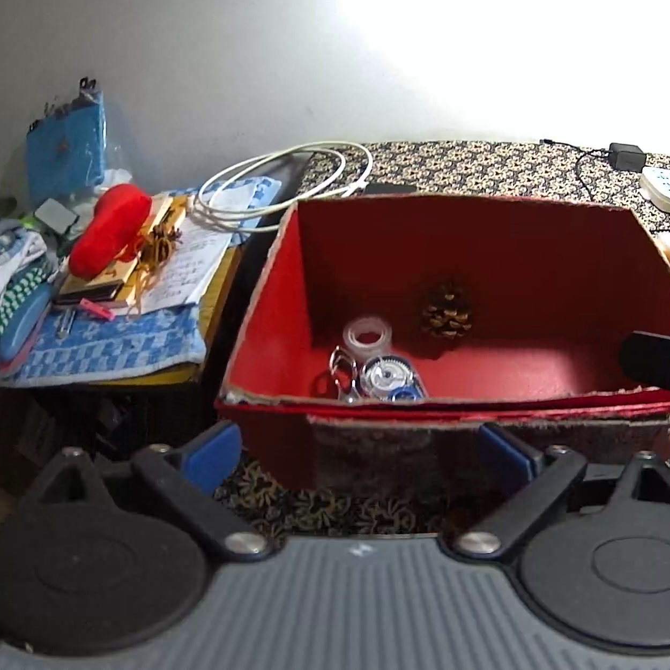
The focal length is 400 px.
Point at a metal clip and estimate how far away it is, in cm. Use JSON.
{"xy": [343, 367], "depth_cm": 33.3}
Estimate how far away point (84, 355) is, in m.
0.403
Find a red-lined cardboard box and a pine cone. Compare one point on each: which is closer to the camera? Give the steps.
Red-lined cardboard box: pixel (271, 317), depth ≈ 25.0 cm
Pine cone: pixel (445, 309), depth ≈ 32.3 cm
Depths: 25.0 < 32.3
Closer to the camera: red-lined cardboard box
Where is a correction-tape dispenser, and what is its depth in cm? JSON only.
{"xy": [388, 378], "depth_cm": 31.4}
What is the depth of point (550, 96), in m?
0.539
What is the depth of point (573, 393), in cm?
29.6
